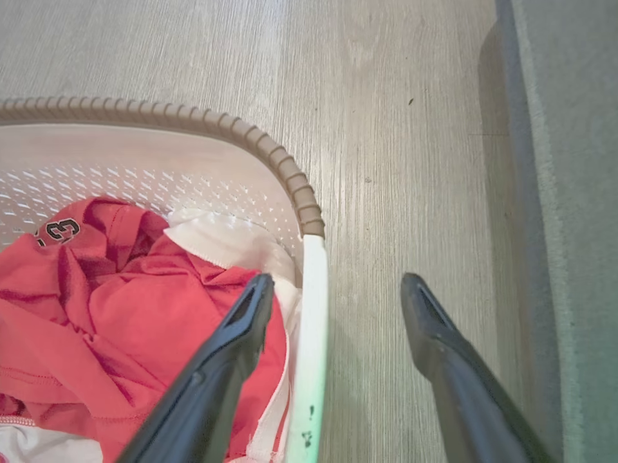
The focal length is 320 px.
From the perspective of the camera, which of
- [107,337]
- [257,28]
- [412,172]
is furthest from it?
[257,28]

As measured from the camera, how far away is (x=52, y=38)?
1.314 feet

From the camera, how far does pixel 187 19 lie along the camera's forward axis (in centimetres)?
36.3

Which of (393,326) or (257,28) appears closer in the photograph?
(393,326)

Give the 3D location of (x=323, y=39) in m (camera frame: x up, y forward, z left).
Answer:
(0.196, 0.317, -0.015)

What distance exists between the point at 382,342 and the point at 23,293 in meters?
0.237

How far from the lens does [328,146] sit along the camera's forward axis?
286 mm

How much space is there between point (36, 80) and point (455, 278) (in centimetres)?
50.6

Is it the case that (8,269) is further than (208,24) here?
No

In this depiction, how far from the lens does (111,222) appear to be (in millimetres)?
237

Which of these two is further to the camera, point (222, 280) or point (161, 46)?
point (161, 46)

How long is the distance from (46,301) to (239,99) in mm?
227

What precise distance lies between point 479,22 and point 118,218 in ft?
1.178

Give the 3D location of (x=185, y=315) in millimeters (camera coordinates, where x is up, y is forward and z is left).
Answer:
(-51, 199, 75)

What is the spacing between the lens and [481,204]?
0.245 metres

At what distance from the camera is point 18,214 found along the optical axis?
23.1 centimetres

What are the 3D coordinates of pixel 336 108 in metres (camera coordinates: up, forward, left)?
(0.115, 0.293, -0.026)

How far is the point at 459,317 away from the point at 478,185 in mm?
107

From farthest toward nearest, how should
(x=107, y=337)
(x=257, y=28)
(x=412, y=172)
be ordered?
(x=257, y=28) → (x=412, y=172) → (x=107, y=337)

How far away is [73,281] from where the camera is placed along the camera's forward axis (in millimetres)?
215

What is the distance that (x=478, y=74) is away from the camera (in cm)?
27.3

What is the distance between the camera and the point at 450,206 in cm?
25.0

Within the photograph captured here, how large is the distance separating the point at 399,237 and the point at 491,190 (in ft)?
0.274
